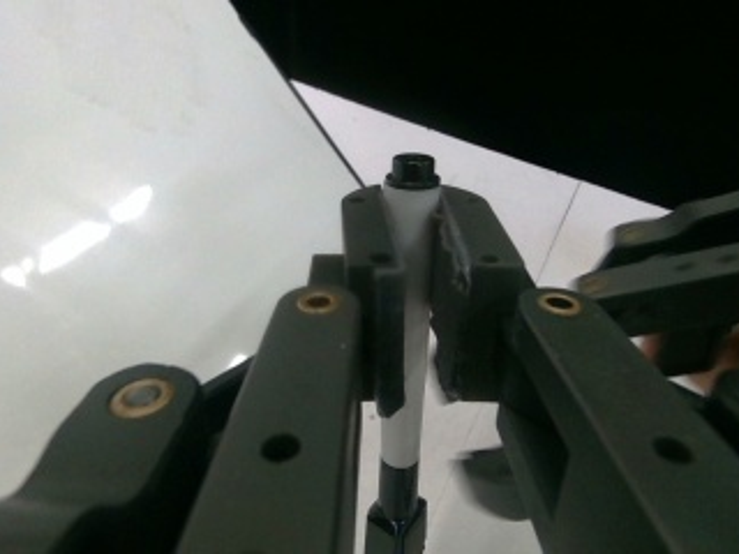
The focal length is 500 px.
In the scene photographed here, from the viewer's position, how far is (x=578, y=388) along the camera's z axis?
60mm

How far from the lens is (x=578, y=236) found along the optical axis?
1.229ft

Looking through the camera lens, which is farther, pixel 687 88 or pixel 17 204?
pixel 687 88

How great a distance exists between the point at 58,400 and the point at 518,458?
0.495 ft

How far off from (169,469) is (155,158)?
18.4 centimetres

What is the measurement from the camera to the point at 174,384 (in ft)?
0.213

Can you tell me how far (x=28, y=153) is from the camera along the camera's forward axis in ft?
0.588

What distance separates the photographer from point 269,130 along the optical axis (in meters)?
0.255

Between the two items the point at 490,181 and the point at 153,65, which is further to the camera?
the point at 490,181

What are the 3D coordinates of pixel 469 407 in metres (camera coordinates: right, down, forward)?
(0.052, 0.067, 0.256)

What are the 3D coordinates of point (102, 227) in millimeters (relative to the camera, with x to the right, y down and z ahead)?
(-100, -19, 188)

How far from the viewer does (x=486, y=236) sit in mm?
93

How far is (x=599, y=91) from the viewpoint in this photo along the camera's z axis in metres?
0.679

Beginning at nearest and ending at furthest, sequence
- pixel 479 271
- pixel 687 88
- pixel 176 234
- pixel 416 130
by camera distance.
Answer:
1. pixel 479 271
2. pixel 176 234
3. pixel 416 130
4. pixel 687 88

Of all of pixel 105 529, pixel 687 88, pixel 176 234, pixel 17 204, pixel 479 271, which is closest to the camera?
pixel 105 529

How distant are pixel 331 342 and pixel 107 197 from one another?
6.34 inches

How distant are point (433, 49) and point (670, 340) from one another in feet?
2.335

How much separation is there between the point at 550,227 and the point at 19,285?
0.334 meters

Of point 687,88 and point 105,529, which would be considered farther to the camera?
point 687,88

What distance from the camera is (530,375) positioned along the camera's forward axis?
74 mm

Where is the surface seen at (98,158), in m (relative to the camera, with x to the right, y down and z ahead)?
(-0.106, -0.046, 0.195)

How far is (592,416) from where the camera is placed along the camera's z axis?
0.056 meters

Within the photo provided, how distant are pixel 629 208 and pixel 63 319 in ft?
1.321
